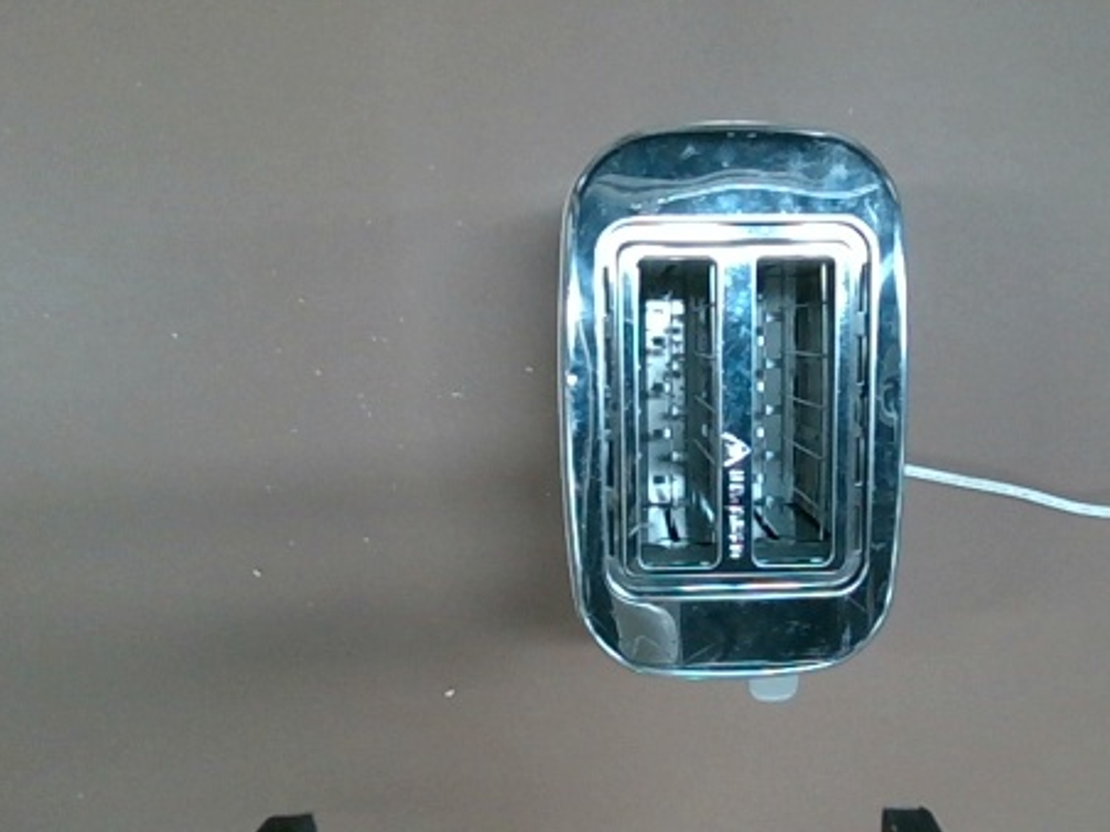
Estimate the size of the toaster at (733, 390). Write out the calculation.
Actual size ≈ 24.8 cm
Opposite edges: (733, 126), (733, 676)
Apparent size = 676 - 126 = 550 px
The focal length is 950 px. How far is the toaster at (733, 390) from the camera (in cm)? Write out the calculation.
Distance = focal length · actual size / apparent size = 950 · 24.8 / 550 = 42.8 cm
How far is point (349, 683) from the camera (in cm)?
62.3
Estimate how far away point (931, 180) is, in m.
0.588
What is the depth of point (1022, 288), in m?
0.601
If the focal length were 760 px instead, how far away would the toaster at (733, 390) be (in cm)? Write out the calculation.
Distance = focal length · actual size / apparent size = 760 · 24.8 / 550 = 34.3 cm
